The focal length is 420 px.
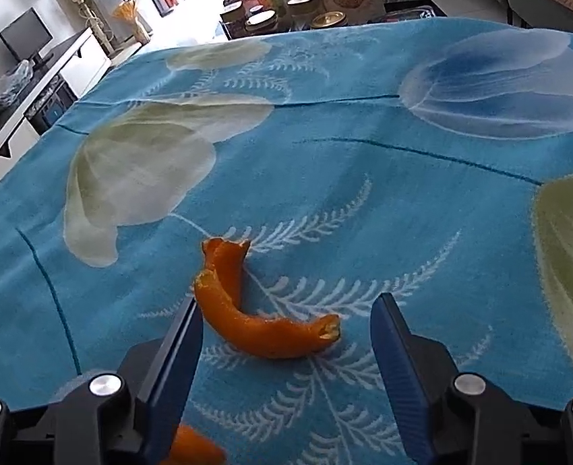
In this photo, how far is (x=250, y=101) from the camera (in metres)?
0.251

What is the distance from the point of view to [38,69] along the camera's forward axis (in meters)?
2.138

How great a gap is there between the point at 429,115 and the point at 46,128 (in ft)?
7.376

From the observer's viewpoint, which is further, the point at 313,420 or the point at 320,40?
the point at 320,40

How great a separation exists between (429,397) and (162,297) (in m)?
0.128

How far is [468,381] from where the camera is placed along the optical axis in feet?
0.250

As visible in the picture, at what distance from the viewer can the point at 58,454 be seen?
56 millimetres

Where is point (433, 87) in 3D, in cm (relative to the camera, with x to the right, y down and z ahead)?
(7.8, -7.5, 20.0)

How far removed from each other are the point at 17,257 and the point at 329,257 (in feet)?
0.695

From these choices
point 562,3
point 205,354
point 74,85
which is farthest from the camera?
point 74,85

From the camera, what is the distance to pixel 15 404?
0.522ft

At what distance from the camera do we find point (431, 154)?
172 mm

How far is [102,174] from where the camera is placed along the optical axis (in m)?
0.258

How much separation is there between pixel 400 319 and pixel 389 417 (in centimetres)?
3.5

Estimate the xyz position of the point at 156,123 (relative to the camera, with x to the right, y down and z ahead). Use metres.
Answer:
(-0.092, -0.076, 0.276)

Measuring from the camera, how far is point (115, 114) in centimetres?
31.5

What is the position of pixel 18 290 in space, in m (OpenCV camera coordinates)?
(-0.163, 0.038, 0.214)

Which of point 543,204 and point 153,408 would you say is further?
point 543,204

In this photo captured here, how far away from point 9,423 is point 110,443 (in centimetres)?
2.3

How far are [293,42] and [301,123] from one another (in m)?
0.107

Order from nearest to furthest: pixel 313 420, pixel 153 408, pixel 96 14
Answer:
pixel 153 408 < pixel 313 420 < pixel 96 14

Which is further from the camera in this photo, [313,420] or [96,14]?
[96,14]

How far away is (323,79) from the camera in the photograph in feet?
0.789
